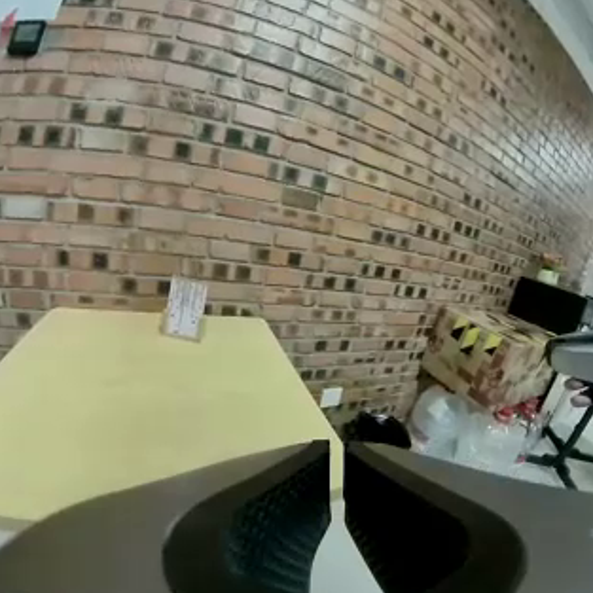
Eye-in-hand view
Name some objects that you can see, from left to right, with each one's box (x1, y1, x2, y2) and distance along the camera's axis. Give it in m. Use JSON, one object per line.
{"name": "clear plastic bag", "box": [409, 385, 470, 460], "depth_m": 1.186}
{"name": "cardboard box", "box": [422, 305, 551, 411], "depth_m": 0.990}
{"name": "clear plastic bag", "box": [455, 411, 527, 474], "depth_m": 1.158}

